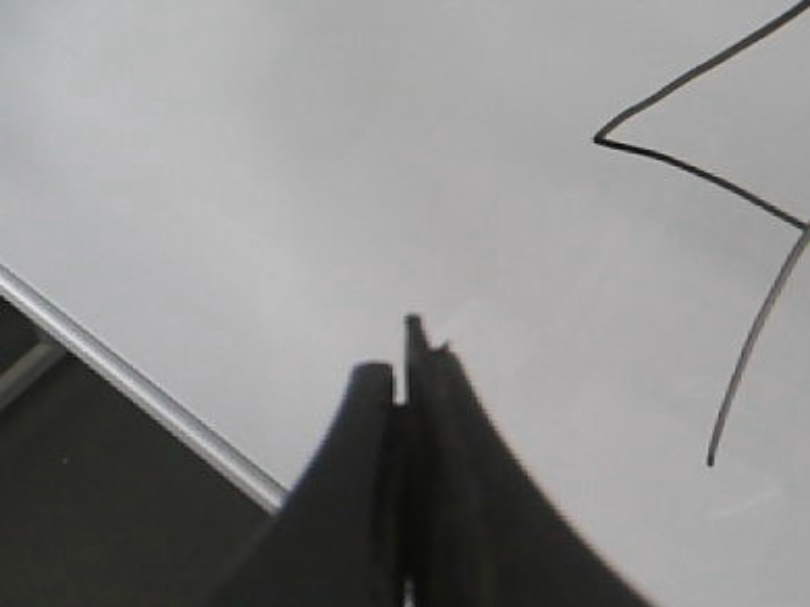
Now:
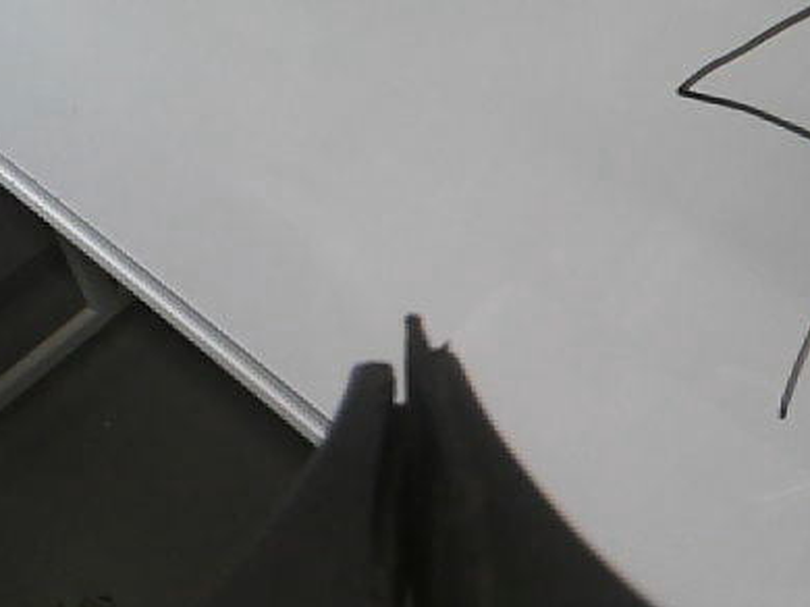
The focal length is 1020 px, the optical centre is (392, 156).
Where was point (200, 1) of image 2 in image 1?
[121, 51]
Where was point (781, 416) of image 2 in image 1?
[709, 464]
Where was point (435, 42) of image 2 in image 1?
[356, 92]
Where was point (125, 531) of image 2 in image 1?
[84, 572]
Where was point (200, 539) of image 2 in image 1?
[160, 577]
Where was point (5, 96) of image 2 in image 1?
out of view
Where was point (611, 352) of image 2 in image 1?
[542, 401]
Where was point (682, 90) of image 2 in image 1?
[599, 138]
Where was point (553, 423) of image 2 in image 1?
hidden
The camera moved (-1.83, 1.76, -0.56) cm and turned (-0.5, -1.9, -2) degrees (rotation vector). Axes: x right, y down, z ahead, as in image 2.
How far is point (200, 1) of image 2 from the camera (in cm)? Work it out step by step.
Same point in image 1: (121, 51)
Lens distortion: small
Without the rotation = (121, 51) rotated by (0.5, 1.9, 2) degrees = (161, 34)
Disparity in x = 161 - 200 = -39 px
Pixels from centre = 161 - 392 = -231 px
Depth = (focal length * move right - pixels from centre * move ahead) / disparity = (1020 * (-1.83) - (-231) * (-0.56)) / (-39) = (-1866.6 - 129.36) / (-39) = -1995.96 / (-39) = 51.2 cm
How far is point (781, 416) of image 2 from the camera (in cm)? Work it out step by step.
Same point in image 1: (709, 464)
Lens distortion: small
Without the rotation = (709, 464) rotated by (0.5, 1.9, 2) degrees = (735, 469)
Disparity in y = 469 - 416 = 53 px
Pixels from centre = 469 - 156 = 313 px
Depth = (focal length * move down - pixels from centre * move ahead) / disparity = (1020 * 1.76 - 313 * (-0.56)) / 53 = (1795.2 - (-175.28)) / 53 = 1970.48 / 53 = 37.2 cm
